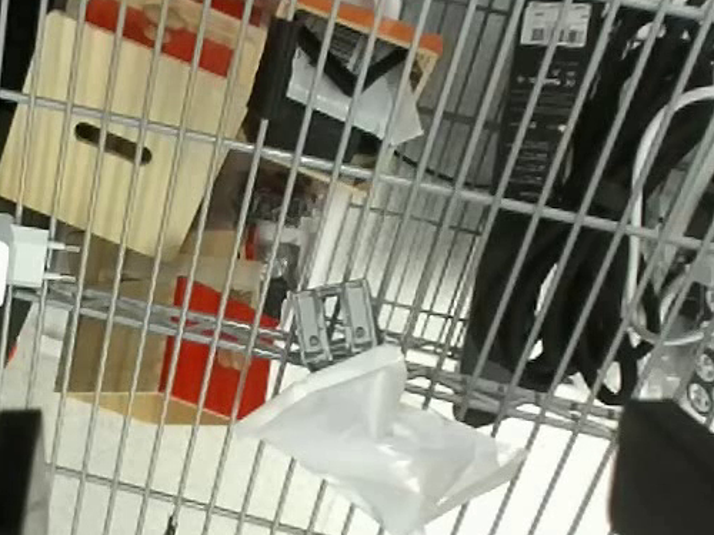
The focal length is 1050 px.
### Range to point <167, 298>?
797 millimetres

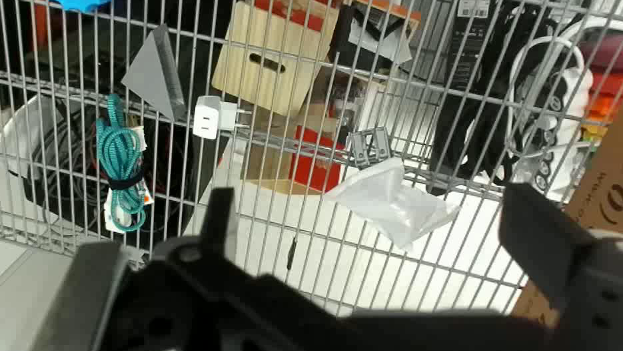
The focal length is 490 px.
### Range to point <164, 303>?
111 millimetres

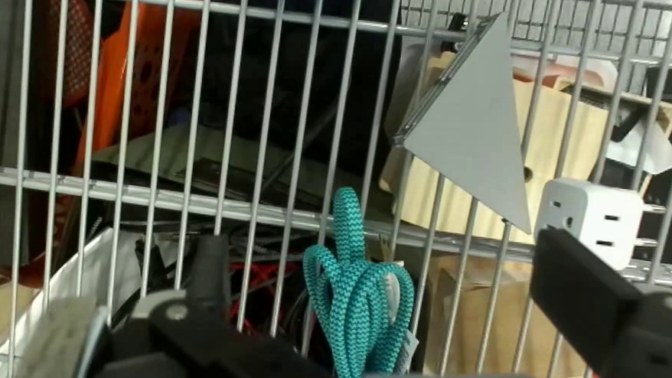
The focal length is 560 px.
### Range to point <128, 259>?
393 millimetres

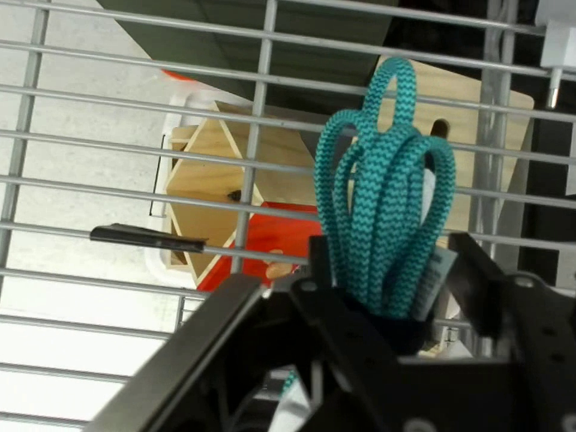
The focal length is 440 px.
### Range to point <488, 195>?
225 millimetres

